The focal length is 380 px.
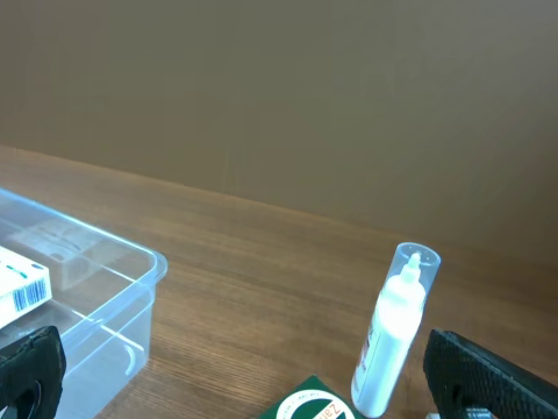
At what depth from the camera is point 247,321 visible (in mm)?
378

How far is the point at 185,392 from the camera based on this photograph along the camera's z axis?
0.962 ft

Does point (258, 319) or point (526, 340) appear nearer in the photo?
point (258, 319)

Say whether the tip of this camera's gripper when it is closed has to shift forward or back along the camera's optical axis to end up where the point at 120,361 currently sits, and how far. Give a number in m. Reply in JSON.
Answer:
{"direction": "forward", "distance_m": 0.173}

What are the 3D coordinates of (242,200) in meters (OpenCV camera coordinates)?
(-0.064, -0.015, 0.645)

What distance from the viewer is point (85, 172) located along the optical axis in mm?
652

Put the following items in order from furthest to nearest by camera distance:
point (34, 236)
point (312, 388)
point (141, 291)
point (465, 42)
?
point (465, 42) → point (34, 236) → point (312, 388) → point (141, 291)

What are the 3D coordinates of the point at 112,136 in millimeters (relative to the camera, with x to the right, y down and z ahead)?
(-299, -130, 654)

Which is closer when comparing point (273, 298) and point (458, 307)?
point (273, 298)

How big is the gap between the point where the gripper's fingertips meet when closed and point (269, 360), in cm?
26.5

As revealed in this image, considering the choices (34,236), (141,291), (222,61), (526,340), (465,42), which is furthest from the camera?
(222,61)

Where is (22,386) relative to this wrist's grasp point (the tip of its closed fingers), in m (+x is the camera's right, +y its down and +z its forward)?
(-0.046, 0.002, -0.021)

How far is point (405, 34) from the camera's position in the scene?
506 millimetres

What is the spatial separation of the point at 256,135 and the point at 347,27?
0.662ft

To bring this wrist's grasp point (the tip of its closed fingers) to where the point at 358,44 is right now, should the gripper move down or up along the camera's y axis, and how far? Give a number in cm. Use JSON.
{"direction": "up", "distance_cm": 26.0}

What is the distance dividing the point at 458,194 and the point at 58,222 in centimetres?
53.2

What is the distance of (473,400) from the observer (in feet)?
0.267

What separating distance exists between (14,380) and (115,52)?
0.633 m

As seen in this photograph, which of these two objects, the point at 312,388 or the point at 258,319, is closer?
the point at 312,388

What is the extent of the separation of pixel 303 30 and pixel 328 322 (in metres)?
0.391

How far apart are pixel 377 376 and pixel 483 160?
1.300ft

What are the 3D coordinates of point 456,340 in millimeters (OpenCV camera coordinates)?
(40, 29, 87)

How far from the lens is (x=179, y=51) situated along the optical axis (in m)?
0.572

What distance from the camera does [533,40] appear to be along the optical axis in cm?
48.3

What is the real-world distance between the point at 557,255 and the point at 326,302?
397mm

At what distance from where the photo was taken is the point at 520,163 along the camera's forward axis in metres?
0.545

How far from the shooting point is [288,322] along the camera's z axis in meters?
0.389
